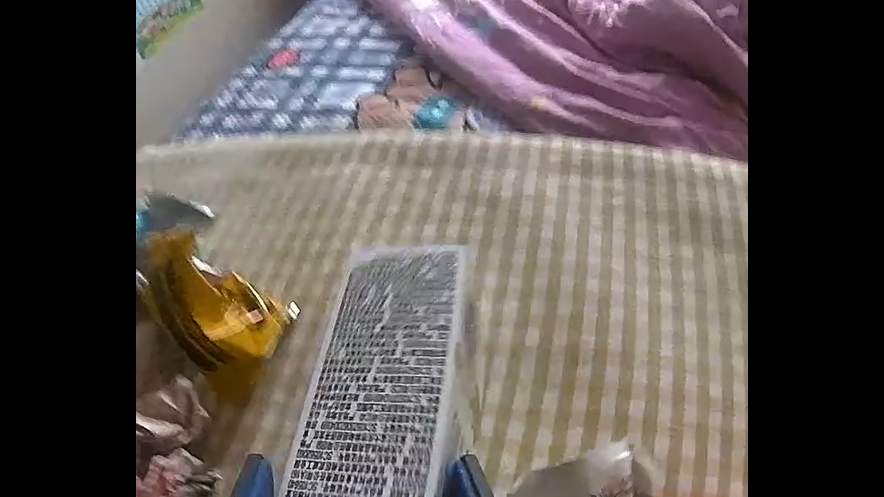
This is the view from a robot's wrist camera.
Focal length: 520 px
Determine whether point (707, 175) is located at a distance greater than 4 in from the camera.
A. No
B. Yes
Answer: B. Yes
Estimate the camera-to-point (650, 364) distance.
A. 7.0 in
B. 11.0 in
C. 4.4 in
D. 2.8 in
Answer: A. 7.0 in
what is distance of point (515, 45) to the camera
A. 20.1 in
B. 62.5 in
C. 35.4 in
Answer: C. 35.4 in
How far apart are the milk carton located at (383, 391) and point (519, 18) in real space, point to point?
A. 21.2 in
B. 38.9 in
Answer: B. 38.9 in
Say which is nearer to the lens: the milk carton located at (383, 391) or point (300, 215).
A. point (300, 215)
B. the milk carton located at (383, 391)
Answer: B. the milk carton located at (383, 391)
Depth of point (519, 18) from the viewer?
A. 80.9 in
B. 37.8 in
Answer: B. 37.8 in
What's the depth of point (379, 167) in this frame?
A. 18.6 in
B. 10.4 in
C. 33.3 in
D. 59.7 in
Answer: B. 10.4 in
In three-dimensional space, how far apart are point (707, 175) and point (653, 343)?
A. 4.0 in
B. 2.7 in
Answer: A. 4.0 in
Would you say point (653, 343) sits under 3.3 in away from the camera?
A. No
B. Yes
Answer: A. No
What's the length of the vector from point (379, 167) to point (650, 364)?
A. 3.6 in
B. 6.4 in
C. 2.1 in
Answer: B. 6.4 in
